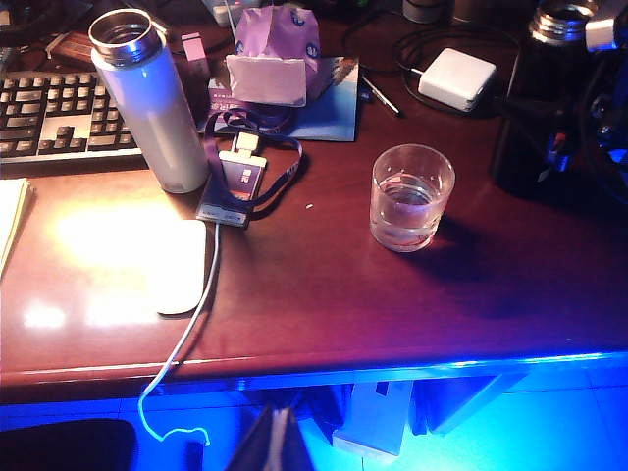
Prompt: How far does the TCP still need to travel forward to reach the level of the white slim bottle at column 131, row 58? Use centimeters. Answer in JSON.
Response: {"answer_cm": 34.3}

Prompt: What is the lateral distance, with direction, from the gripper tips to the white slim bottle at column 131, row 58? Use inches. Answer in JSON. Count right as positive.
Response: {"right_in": -6.2}

